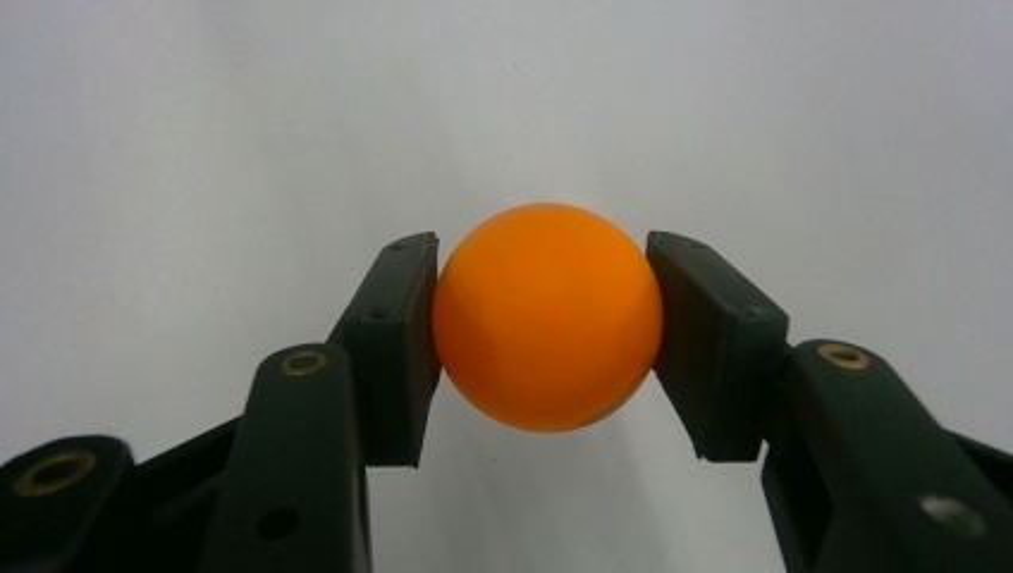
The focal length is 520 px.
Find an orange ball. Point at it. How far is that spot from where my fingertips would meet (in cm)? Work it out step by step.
Where the fingertips would meet: at (546, 316), depth ≈ 11.2 cm
Orange ball: at (545, 302), depth ≈ 8.8 cm
Forward = object depth - fingertip depth = 8.8 - 11.2 = -2.4 cm
Right of the fingertips ≈ -0.2 cm
Down from the fingertips ≈ -0.4 cm
Straight-line distance = √(forward² + right² + down²) = √((-2.4)² + (-0.2)² + (-0.4)²) = 2.4 cm
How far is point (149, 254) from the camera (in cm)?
19.6
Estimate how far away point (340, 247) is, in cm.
18.7
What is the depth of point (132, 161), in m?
0.200
